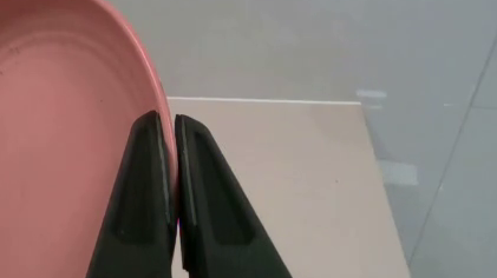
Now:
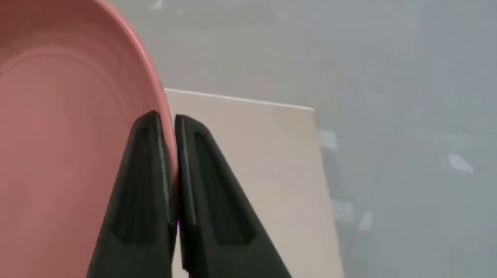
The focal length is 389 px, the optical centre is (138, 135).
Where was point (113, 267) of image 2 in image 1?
on the gripper
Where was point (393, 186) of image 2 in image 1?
[463, 174]
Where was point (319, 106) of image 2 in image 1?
[365, 97]
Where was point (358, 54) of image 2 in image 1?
[408, 34]
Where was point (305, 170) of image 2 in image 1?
[358, 182]
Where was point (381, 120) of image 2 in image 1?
[443, 104]
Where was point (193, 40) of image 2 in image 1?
[211, 42]
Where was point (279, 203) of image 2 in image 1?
[333, 232]
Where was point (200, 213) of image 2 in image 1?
on the gripper
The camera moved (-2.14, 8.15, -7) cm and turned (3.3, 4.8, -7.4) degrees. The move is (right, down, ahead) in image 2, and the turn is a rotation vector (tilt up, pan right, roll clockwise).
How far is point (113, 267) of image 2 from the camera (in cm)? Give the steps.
Match in image 1: it moves with the camera, so can't triangulate
Estimated depth ≈ 7.4 cm
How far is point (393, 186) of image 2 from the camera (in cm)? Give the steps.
Match in image 1: (463, 174)
Lens distortion: small
Without the rotation = (463, 174) rotated by (-3.3, -4.8, 7.4) degrees = (406, 231)
Disparity in y = 231 - 186 = 45 px
Pixels from centre = 231 - 135 = 96 px
Depth = (focal length · move down - pixels from centre · move ahead) / disparity = (389 · 8.15 - 96 · (-7)) / 45 = (3170.35 - (-672)) / 45 = 3842.35 / 45 = 85.4 cm
